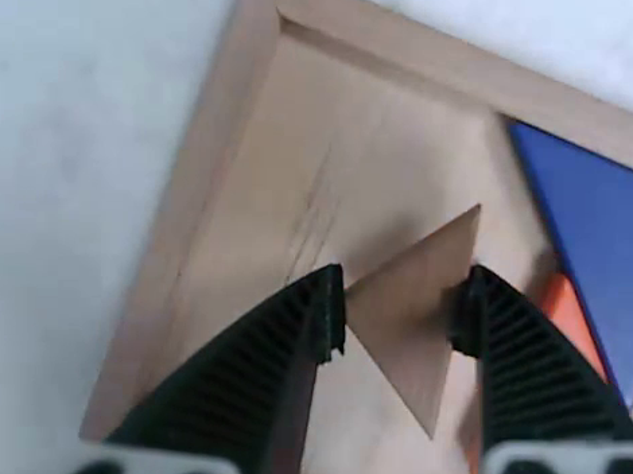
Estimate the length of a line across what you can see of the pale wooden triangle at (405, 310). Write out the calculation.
True span ≈ 2.2 cm
Endpoints: (346, 297), (448, 320)
Span in pixels = √((448 − 346)² + (320 − 297)²) = 105 px
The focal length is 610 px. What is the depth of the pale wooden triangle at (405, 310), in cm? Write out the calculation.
Distance from the camera = focal length × true span / span in pixels = 610 × 2.2 / 105 = 12.8 cm
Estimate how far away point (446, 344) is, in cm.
11.8
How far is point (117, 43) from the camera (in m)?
0.140
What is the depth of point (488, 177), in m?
0.137
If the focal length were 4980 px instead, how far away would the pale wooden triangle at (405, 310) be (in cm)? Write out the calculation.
Distance from the camera = focal length × true span / span in pixels = 4980 × 2.2 / 105 = 104.3 cm
